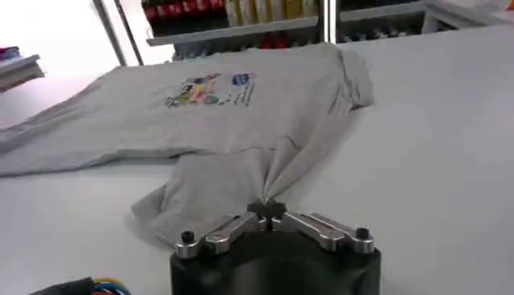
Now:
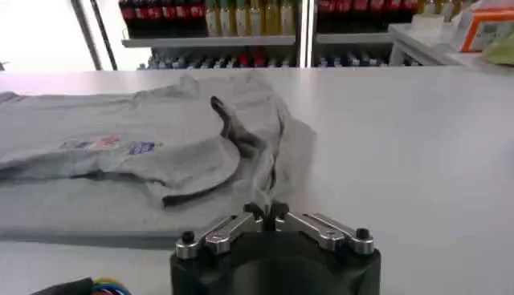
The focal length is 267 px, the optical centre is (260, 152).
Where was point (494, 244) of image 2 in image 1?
out of view
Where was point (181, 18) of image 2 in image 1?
[201, 10]
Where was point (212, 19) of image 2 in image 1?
[232, 9]
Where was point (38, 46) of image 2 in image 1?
[71, 55]
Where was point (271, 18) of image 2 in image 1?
[292, 1]
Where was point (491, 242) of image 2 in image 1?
out of view
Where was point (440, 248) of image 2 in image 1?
out of view
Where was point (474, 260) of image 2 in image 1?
out of view
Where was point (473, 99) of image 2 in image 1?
out of view
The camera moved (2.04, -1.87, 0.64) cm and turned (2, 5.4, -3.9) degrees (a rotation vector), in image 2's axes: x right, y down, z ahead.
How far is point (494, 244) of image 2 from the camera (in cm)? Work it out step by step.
Same point in image 1: out of view, so can't triangulate
Estimated depth ≈ 20.9 cm
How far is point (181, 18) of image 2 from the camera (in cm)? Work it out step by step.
Same point in image 1: (201, 10)
Lens distortion: small
With the camera's turn undone = (201, 10) rotated by (-2, -5.4, 3.9) degrees = (185, 14)
Disparity in x = 185 - 181 = 4 px, too small to triangulate
Estimated depth ≈ 128.6 cm
